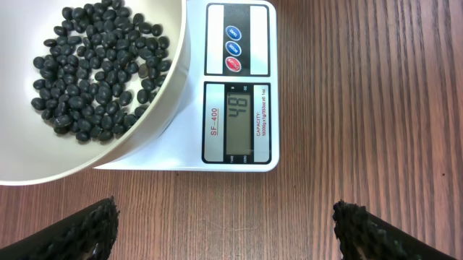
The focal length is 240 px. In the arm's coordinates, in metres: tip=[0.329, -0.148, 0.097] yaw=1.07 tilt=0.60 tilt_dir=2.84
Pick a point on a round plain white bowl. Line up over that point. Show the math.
Round plain white bowl: at (42, 156)
Where the gripper would land: (247, 186)
Error right in the picture ≈ -0.137 m
Error up in the picture ≈ 0.023 m
Picture right, in the arm's axes = (cos(yaw), sin(yaw)) = (cos(1.07), sin(1.07)) = (0.480, 0.877)
Picture up, in the arm's axes = (-sin(yaw), cos(yaw)) = (-0.877, 0.480)
Move = error right × picture right + error up × picture up = -0.137 × (0.480, 0.877) + 0.023 × (-0.877, 0.480) = (-0.086, -0.109) m
Target = tip + move = (0.329, -0.148) + (-0.086, -0.109) = (0.243, -0.257) m
Length of the move = √((-0.086)² + (-0.109)²) = 0.139 m
Lined up to begin with (within 0.02 m)? 0.139 ≥ 0.02, so no
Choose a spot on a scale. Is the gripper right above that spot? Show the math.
Scale: at (219, 137)
Where the gripper would land: (247, 186)
Error right in the picture ≈ -0.022 m
Error up in the picture ≈ 0.040 m
Picture right, in the arm's axes = (cos(yaw), sin(yaw)) = (cos(1.07), sin(1.07)) = (0.480, 0.877)
Picture up, in the arm's axes = (-sin(yaw), cos(yaw)) = (-0.877, 0.480)
Move = error right × picture right + error up × picture up = -0.022 × (0.480, 0.877) + 0.040 × (-0.877, 0.480) = (-0.046, 0.000) m
Target = tip + move = (0.329, -0.148) + (-0.046, 0.000) = (0.283, -0.148) m
Length of the move = √((-0.046)² + 0.000²) = 0.046 m
Lined up (within 0.02 m)? 0.046 ≥ 0.02, so no
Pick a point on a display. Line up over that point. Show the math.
Display: at (239, 100)
Where the gripper would land: (247, 186)
Error right in the picture ≈ -0.007 m
Error up in the picture ≈ 0.073 m
Picture right, in the arm's axes = (cos(yaw), sin(yaw)) = (cos(1.07), sin(1.07)) = (0.480, 0.877)
Picture up, in the arm's axes = (-sin(yaw), cos(yaw)) = (-0.877, 0.480)
Move = error right × picture right + error up × picture up = -0.007 × (0.480, 0.877) + 0.073 × (-0.877, 0.480) = (-0.067, 0.029) m
Target = tip + move = (0.329, -0.148) + (-0.067, 0.029) = (0.262, -0.119) m
Length of the move = √((-0.067)² + 0.029²) = 0.073 m
Lined up to begin with (within 0.02 m)? 0.073 ≥ 0.02, so no
